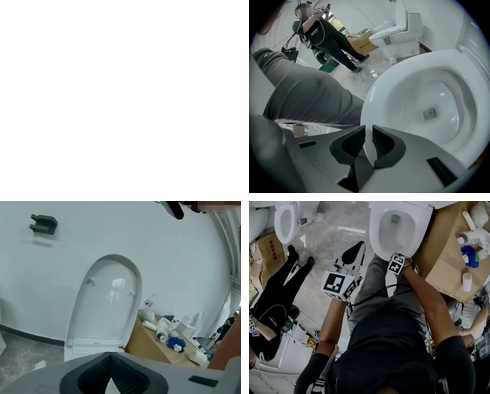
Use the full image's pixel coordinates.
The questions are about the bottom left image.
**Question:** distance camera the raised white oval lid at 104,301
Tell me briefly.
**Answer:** The camera is separated from the raised white oval lid at 104,301 by 46.0 centimetres.

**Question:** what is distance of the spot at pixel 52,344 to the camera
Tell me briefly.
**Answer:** The spot at pixel 52,344 sits 70.0 centimetres from the camera.

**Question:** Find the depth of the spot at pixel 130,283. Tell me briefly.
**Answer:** The spot at pixel 130,283 has a depth from the camera of 51.1 centimetres.

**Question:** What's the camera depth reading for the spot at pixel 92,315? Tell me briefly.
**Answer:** From the lens, the spot at pixel 92,315 is about 44.2 centimetres away.

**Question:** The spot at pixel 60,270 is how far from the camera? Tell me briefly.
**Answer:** Looking through the camera, the spot at pixel 60,270 is about 53.5 centimetres away.

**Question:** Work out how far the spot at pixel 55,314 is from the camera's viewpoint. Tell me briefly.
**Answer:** In camera coordinates, the spot at pixel 55,314 has a depth of 62.5 centimetres.

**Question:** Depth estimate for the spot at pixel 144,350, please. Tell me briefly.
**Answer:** The camera is separated from the spot at pixel 144,350 by 46.3 centimetres.

